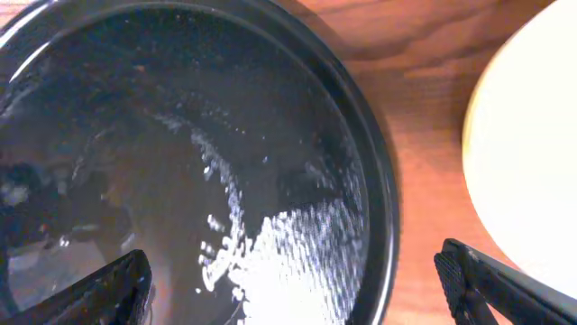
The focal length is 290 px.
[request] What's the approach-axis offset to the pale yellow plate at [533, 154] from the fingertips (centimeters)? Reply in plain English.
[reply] The forward distance from the fingertips along the approach axis to the pale yellow plate at [533, 154] is 9.9 centimeters.
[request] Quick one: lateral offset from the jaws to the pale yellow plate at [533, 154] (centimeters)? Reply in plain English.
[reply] Compared with the fingertips, the pale yellow plate at [533, 154] sits off to the side by 15.7 centimeters to the right.
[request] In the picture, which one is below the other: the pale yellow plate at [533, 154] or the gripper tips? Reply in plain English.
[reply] In the picture, the gripper tips are below the pale yellow plate at [533, 154].
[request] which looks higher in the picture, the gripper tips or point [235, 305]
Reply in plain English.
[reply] In the picture, the gripper tips appear higher than point [235, 305].
